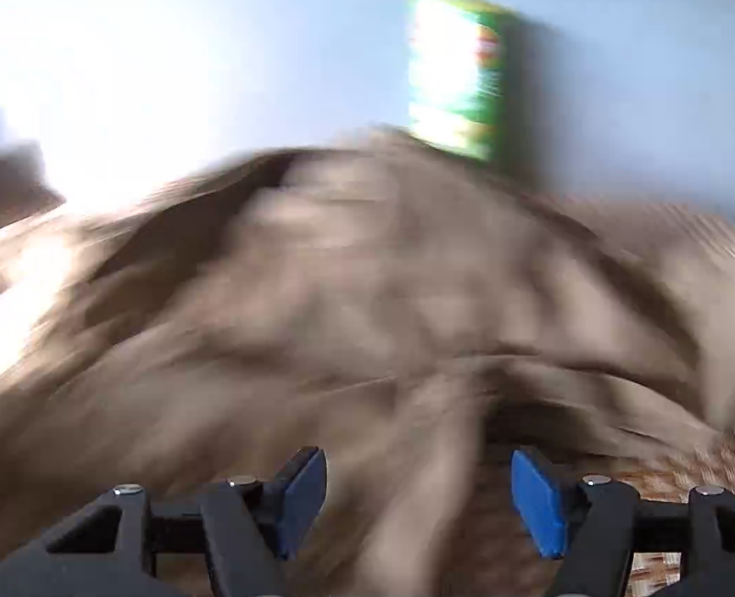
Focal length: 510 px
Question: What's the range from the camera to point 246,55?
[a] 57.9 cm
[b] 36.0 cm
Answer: [a]

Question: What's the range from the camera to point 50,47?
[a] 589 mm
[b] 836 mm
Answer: [a]

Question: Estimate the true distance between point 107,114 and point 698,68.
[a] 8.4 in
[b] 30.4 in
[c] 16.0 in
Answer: [b]

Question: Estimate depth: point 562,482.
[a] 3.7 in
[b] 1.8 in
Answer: [a]

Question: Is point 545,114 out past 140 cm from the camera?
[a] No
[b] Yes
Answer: [a]

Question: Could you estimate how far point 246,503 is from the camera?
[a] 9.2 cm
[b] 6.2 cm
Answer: [a]

